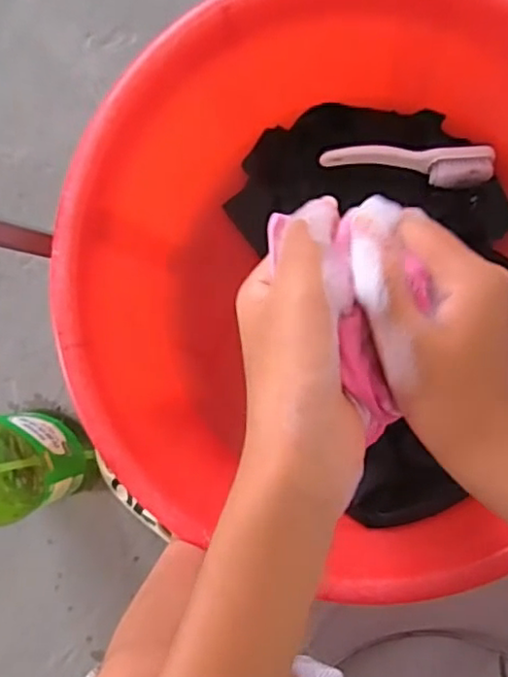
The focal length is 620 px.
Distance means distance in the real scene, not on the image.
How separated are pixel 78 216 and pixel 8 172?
0.849 ft

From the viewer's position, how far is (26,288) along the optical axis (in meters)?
0.798

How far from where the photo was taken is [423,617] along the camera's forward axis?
0.726m

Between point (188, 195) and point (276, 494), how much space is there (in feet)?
1.723

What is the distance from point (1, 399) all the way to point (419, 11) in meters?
0.630

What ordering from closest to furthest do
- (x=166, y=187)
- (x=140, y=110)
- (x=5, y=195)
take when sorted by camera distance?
1. (x=140, y=110)
2. (x=166, y=187)
3. (x=5, y=195)

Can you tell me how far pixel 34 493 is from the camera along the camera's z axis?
2.080 ft

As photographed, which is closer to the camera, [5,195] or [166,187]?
[166,187]

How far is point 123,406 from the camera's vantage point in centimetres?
62.4

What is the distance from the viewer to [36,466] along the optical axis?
639 mm

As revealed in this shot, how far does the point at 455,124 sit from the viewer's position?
0.715 metres

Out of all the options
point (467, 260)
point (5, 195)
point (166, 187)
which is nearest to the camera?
point (467, 260)

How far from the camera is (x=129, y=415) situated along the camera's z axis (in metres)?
0.624

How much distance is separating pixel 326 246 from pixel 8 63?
2.371ft

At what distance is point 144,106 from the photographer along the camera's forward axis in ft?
2.013

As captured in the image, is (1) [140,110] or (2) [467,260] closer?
(2) [467,260]

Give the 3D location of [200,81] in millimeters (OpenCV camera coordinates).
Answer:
(-48, -241, 633)

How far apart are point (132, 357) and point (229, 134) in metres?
0.263

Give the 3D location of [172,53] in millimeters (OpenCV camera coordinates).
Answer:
(-70, -250, 598)

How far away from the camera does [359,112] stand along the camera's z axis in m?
0.714

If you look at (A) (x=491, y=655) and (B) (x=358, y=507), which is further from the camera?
(A) (x=491, y=655)

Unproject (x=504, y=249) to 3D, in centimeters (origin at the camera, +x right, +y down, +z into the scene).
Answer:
(28.9, -9.9, 71.0)

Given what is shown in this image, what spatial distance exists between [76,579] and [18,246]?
1.411 ft
